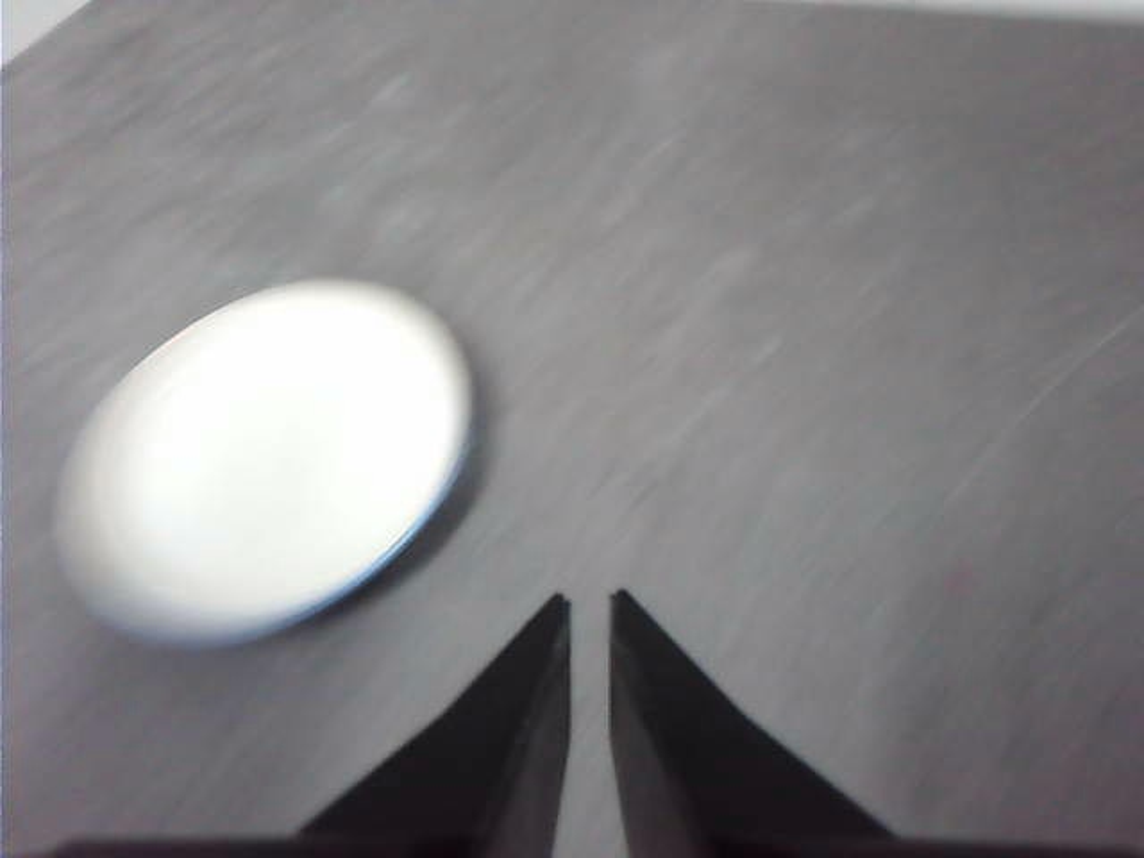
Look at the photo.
Operator: For a two-finger grasp, how wide is the white plate seen at [269, 456]? No need to be exact.
Robot: About 25 cm
Operator: Looking at this photo, what's the depth of the white plate seen at [269, 456]? No need to be exact.
Robot: About 45 cm
